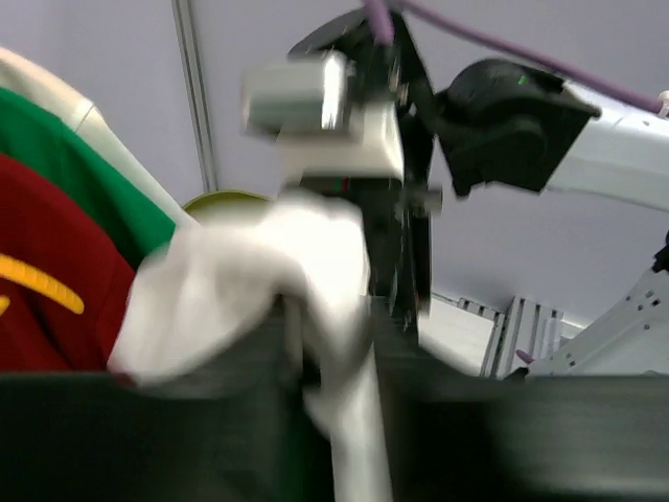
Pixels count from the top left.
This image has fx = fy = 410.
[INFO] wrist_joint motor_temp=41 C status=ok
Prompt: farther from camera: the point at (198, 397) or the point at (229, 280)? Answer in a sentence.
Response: Between the point at (198, 397) and the point at (229, 280), the more distant from the lens is the point at (229, 280).

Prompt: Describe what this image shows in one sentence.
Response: A blurry white cloth-like item is in front of a black and white robot arm, with red, green and cream fabric on the left and a plain pale wall behind.

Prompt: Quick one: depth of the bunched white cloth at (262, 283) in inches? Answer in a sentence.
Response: From the viewpoint of this photo, the bunched white cloth at (262, 283) is 4.4 in away.

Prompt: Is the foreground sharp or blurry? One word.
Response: Blurry

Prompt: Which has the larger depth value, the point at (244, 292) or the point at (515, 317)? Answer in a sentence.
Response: Checking the point at (244, 292) against the point at (515, 317), the farther from the camera turns out to be the point at (515, 317).

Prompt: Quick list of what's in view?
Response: Robot arm, purple cable, white cloth, colored fabric, pale wall

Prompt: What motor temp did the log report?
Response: The log reported a motor temp of 41 C.

